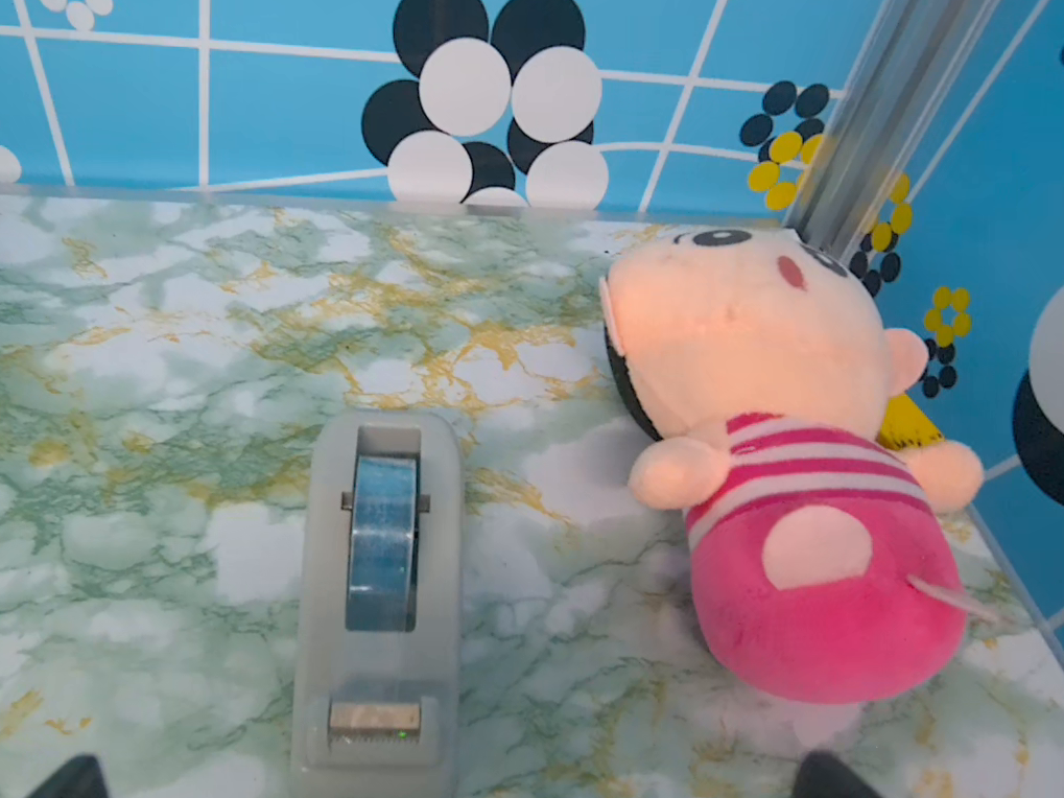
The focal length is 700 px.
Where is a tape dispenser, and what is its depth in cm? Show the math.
Location: (379, 608)
Endpoints: (300, 609), (460, 615)
Apparent size = √((460 − 300)² + (615 − 609)²) = 160 px
Real size ≈ 5.0 cm
Distance from the camera = focal length × real size ÷ apparent size = 700 × 5.0 ÷ 160 = 21.9 cm
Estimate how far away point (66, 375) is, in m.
0.32
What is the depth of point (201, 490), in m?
0.28
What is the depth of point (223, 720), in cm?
22.7
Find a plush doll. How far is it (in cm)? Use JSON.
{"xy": [802, 488], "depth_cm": 22.5}
